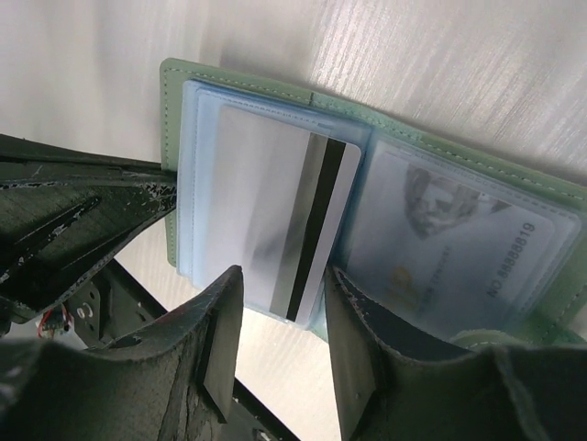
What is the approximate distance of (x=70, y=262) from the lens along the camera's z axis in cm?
15.4

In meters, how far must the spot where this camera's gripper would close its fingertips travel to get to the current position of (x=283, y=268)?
0.002

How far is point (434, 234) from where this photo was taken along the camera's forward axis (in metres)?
0.119

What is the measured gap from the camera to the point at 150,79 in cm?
18.3

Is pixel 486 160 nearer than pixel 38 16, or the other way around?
pixel 486 160

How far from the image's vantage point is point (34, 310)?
14.6cm

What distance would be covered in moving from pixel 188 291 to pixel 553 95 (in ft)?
0.663

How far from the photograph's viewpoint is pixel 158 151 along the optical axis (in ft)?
0.648

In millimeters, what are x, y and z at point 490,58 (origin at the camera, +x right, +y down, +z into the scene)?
(55, -46, 100)

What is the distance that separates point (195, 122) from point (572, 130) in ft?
0.392

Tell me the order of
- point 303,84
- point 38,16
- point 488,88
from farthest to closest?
point 38,16, point 303,84, point 488,88

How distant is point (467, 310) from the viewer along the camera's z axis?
0.122m

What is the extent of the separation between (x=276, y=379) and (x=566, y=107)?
0.587 feet

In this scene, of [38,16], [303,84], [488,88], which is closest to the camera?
[488,88]

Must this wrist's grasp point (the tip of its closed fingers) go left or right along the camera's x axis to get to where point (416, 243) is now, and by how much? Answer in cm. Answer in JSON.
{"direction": "right", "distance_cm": 4.6}

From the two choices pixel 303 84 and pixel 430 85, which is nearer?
pixel 430 85

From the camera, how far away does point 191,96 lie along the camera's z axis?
0.434ft

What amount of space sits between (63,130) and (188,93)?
172 millimetres

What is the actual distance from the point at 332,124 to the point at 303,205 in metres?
0.031

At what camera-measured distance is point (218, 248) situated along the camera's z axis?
15.9cm

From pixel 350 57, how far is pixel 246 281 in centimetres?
10.0

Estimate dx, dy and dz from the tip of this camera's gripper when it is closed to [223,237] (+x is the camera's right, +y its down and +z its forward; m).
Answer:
(-0.027, -0.014, 0.006)

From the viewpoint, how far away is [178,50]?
0.166 m

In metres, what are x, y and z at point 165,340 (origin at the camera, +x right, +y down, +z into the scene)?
(-0.027, 0.024, 0.075)

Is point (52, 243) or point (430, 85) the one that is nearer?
point (430, 85)

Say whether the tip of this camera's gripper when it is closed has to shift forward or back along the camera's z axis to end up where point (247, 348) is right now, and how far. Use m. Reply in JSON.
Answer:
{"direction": "forward", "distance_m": 0.058}

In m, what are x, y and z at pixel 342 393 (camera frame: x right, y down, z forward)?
(0.014, 0.047, 0.099)
